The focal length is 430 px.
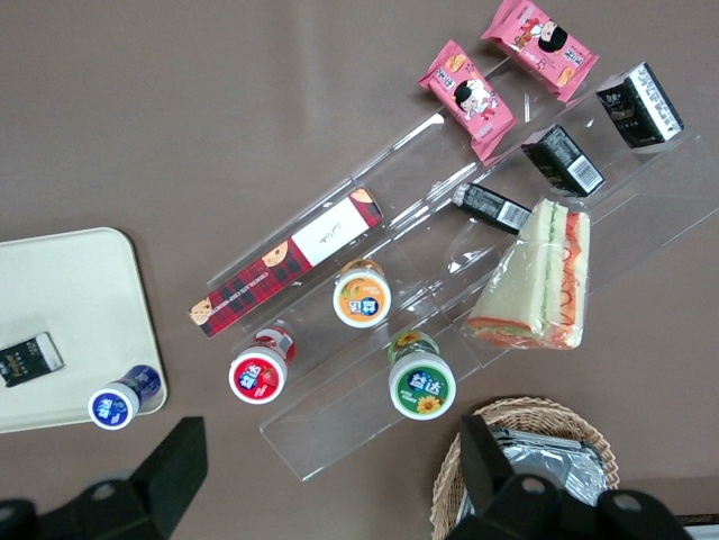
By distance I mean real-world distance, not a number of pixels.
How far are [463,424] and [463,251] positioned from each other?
0.453 metres

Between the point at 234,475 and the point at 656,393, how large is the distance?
61.5cm

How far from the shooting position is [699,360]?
0.590 m

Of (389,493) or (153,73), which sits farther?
(389,493)

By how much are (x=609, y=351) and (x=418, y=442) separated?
11.56 inches

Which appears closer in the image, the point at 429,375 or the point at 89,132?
the point at 429,375

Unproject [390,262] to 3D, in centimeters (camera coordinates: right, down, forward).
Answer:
(3.4, -1.1, 57.2)

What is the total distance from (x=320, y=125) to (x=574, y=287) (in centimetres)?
35.6

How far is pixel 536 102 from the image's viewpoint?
0.534 metres

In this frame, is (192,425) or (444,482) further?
(444,482)

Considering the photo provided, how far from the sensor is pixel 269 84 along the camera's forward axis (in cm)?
53.6

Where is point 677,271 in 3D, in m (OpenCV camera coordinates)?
(0.417, 0.001, 0.570)

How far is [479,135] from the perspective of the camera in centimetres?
47.8

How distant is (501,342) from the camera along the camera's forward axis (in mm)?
399

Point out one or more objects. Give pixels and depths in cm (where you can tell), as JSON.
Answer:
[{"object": "clear acrylic stepped rack", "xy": [449, 305]}, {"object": "plastic-wrapped triangular white-bread sandwich", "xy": [537, 281], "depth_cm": 34.1}, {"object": "brown worktop", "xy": [169, 125], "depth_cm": 54.7}]

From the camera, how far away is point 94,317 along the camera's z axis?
0.591 meters

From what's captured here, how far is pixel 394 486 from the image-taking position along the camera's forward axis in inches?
24.87

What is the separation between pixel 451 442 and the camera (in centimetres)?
61.8
